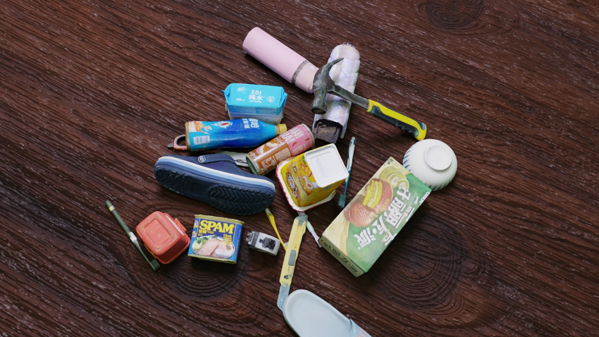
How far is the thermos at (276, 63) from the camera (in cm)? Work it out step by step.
Edges: (245, 36), (313, 81)
Actual size parallel to the image plane: about 19.1 cm
Apparent size = sqrt((313 - 245)^2 + (81 - 36)^2) = 82 px
Focal length: about 430 px
Distance from the camera = focal length * actual size / apparent size = 430 * 19.1 / 82 = 100.2 cm
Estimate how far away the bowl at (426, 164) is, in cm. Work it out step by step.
Edges: (412, 145), (452, 179)
Actual size parallel to the image plane: about 11.6 cm
Apparent size = sqrt((452 - 412)^2 + (179 - 145)^2) = 52 px
Distance from the camera = focal length * actual size / apparent size = 430 * 11.6 / 52 = 95.9 cm
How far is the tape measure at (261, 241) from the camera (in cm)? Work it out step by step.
Edges: (246, 237), (279, 248)
Actual size parallel to the image plane: about 6.9 cm
Apparent size = sqrt((279 - 246)^2 + (248 - 237)^2) = 35 px
Distance from the camera = focal length * actual size / apparent size = 430 * 6.9 / 35 = 84.8 cm
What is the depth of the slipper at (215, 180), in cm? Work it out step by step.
Edges: (159, 157), (273, 202)
Actual size parallel to the image plane: about 25.3 cm
Apparent size = sqrt((273 - 159)^2 + (202 - 157)^2) = 123 px
Distance from the camera = focal length * actual size / apparent size = 430 * 25.3 / 123 = 88.4 cm
